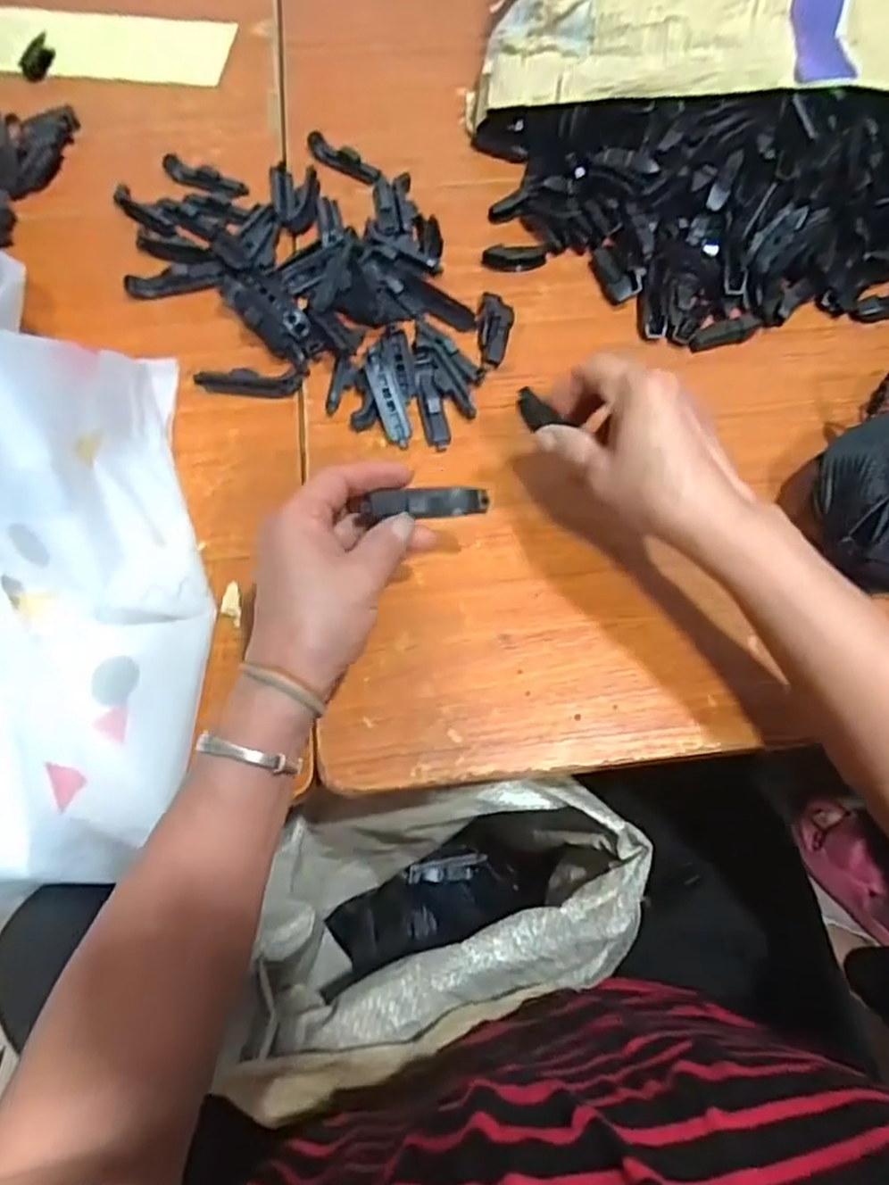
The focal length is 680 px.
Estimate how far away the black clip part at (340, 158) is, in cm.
59.6
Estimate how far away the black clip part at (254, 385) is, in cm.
50.2
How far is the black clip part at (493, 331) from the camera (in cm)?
52.2
